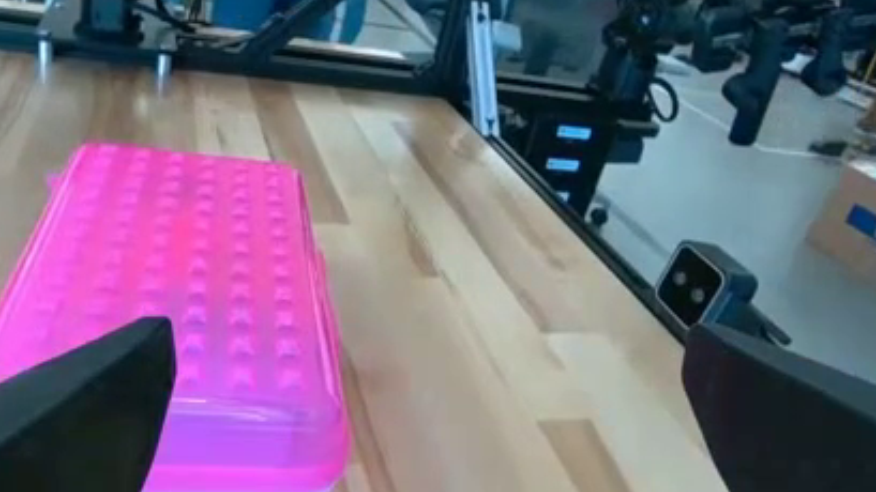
**Question:** How far ahead of your fingertips is the lid at column 174, row 240, counting only the way the gripper faces? A rough figure will do.
**Answer:** 18 cm more.

**Question:** How big is the sideways gap from the hand to the lid at column 174, row 240, and which way? A rough figure will do.
**Answer:** Just about 10 cm to the left.

